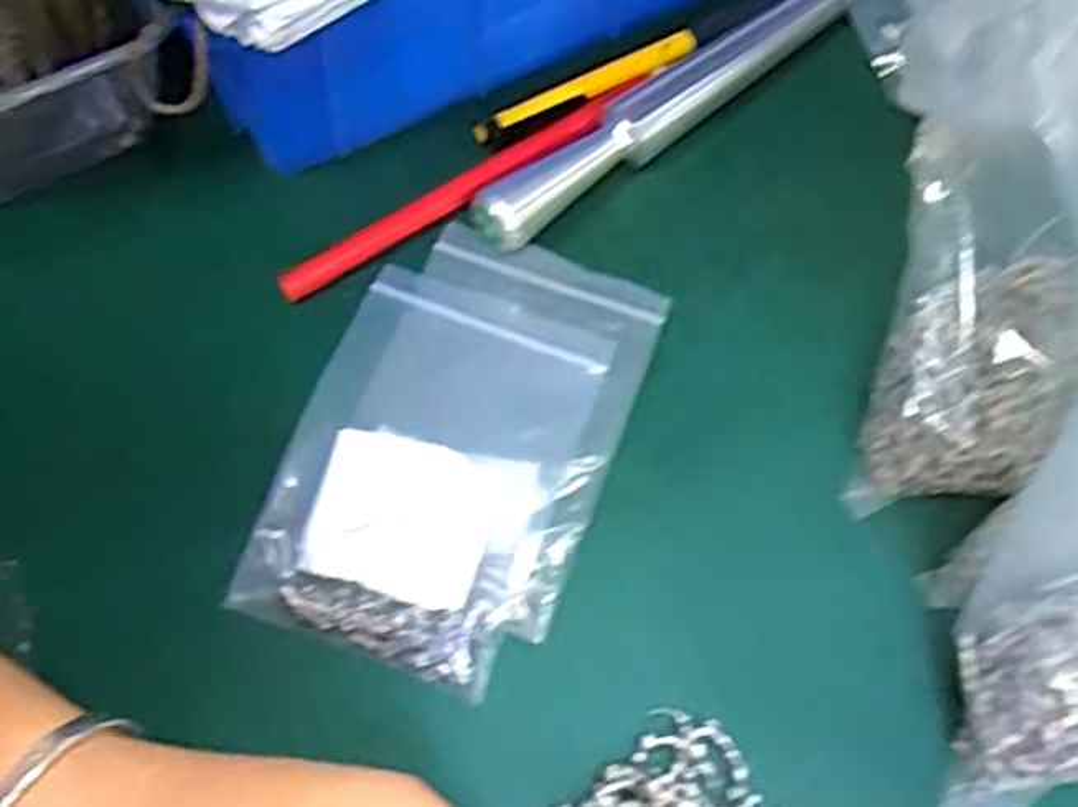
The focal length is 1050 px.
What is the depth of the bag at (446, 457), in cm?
32.1
